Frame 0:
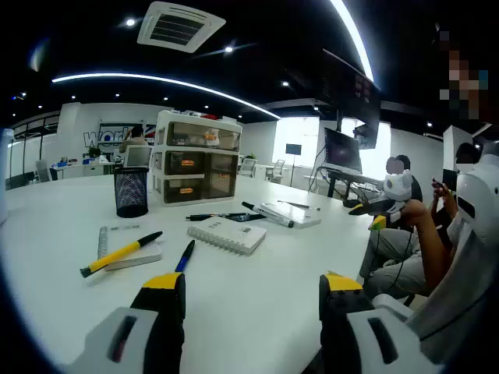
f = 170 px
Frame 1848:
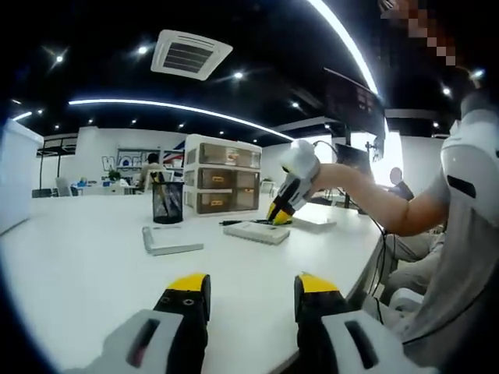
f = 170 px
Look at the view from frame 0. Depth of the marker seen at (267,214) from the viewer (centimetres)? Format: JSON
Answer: {"answer_cm": 37.3}
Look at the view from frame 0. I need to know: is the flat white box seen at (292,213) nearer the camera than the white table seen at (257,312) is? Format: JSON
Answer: {"answer": false}
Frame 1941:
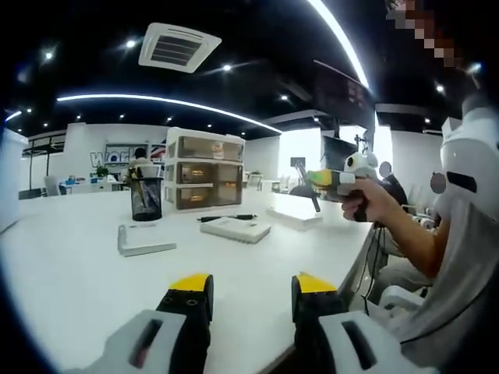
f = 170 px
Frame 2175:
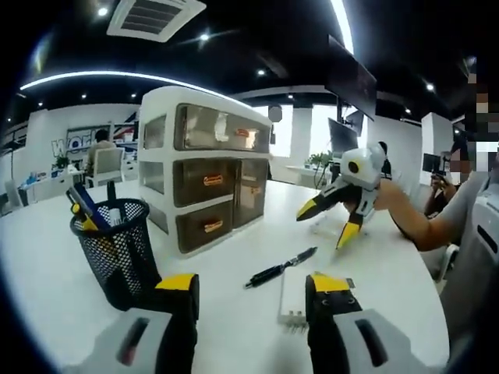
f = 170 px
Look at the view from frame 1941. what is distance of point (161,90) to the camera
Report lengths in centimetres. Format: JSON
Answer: {"answer_cm": 270.3}
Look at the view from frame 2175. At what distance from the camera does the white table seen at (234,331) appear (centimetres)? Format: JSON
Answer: {"answer_cm": 11.2}
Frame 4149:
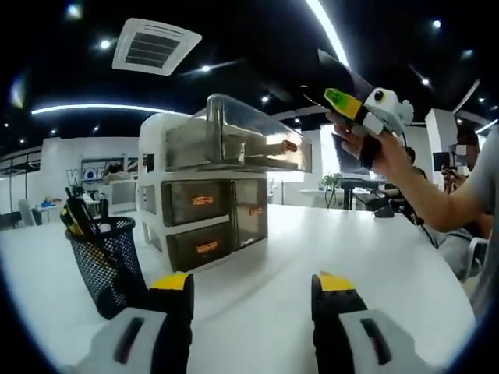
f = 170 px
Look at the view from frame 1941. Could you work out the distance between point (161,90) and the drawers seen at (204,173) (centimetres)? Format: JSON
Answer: {"answer_cm": 376.6}
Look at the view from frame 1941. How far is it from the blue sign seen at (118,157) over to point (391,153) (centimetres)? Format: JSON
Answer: {"answer_cm": 788.7}
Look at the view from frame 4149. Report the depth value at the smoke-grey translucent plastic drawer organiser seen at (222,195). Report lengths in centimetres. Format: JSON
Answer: {"answer_cm": 25.9}
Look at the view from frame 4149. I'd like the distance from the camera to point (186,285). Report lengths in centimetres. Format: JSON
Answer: {"answer_cm": 8.7}
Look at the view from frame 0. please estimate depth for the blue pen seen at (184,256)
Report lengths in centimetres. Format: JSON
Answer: {"answer_cm": 18.6}
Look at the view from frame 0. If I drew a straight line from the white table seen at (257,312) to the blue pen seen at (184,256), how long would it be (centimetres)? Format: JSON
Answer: {"answer_cm": 11.3}
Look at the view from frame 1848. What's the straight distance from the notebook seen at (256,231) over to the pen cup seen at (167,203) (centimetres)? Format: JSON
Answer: {"answer_cm": 22.0}
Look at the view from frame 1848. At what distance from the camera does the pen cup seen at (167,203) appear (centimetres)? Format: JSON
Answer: {"answer_cm": 35.2}
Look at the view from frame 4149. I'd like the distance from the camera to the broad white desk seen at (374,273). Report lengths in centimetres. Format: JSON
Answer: {"answer_cm": 17.4}
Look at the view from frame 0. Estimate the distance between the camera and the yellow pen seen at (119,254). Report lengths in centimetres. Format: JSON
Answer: {"answer_cm": 13.8}
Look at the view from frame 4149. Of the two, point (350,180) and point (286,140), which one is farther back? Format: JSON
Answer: {"answer": "point (350,180)"}
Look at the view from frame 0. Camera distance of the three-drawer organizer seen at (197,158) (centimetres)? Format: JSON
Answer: {"answer_cm": 39.7}
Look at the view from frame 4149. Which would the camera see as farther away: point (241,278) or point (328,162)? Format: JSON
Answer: {"answer": "point (328,162)"}
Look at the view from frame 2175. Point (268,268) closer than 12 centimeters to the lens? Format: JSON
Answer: {"answer": false}
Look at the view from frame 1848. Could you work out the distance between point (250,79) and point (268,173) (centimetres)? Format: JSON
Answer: {"answer_cm": 348.5}
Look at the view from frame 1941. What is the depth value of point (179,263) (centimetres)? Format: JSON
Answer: {"answer_cm": 17.6}
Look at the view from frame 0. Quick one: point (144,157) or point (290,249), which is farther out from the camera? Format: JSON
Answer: {"answer": "point (144,157)"}
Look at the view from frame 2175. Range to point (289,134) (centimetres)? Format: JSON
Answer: {"answer_cm": 450.2}
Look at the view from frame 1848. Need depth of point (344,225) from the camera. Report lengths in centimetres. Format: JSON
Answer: {"answer_cm": 41.2}
